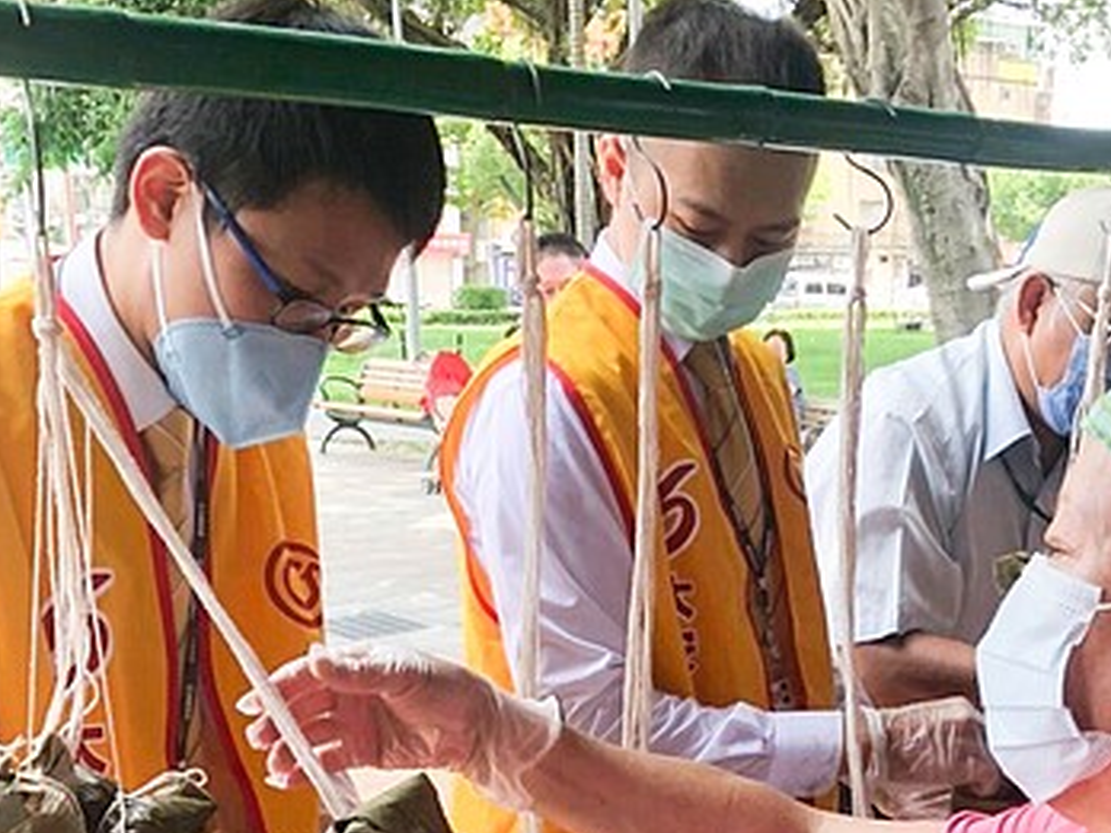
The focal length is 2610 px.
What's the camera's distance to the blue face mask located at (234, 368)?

190.0 cm

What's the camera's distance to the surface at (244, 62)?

135.9 cm

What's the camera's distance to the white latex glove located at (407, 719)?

179.5 cm

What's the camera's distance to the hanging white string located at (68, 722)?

155.3 cm

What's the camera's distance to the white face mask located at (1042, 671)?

154.6 cm

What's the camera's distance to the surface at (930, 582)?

264.1 cm

